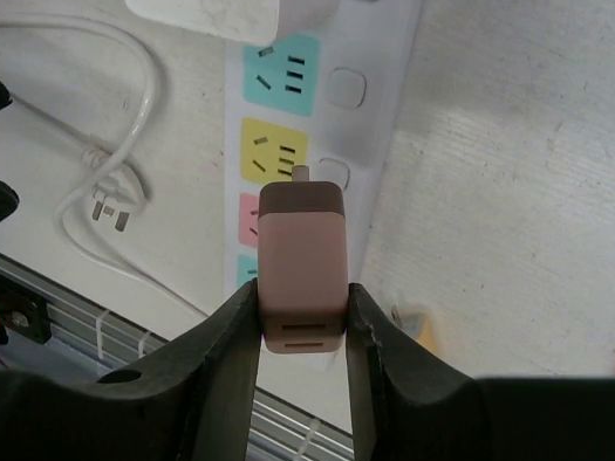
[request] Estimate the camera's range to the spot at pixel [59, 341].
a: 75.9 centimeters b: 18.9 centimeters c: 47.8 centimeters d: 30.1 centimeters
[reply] c
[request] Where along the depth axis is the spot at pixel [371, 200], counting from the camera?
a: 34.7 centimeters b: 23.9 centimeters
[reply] b
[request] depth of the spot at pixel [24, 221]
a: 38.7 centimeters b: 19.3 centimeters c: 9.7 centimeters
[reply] a
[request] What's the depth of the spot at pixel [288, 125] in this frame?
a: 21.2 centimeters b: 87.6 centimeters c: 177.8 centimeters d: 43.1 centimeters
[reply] a
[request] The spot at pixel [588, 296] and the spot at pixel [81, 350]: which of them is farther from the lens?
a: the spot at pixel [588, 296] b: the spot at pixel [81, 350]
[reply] b
